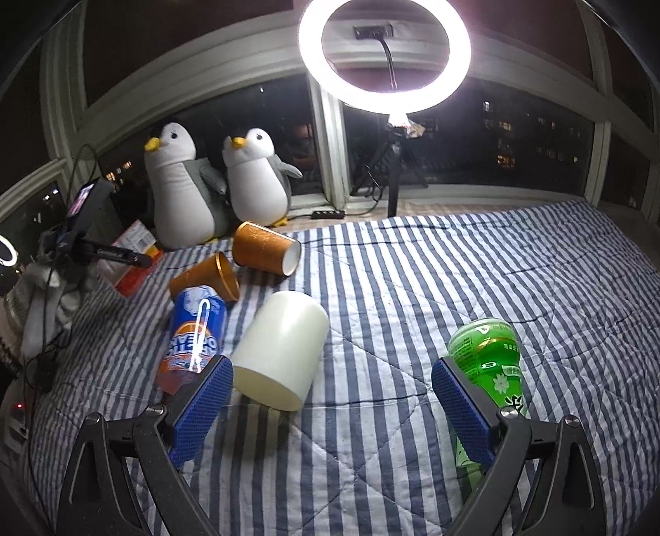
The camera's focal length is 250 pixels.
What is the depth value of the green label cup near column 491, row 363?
roughly 0.155 m

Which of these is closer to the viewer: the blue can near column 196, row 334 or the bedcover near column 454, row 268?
the blue can

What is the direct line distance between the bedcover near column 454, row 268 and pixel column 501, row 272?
roughly 0.075 m

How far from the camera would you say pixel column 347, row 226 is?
roughly 0.431 m

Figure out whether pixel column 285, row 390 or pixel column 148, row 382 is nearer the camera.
pixel column 285, row 390

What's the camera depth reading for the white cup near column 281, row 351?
roughly 0.186 m

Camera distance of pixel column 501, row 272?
roughly 0.304 m

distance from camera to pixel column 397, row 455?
roughly 0.165 m

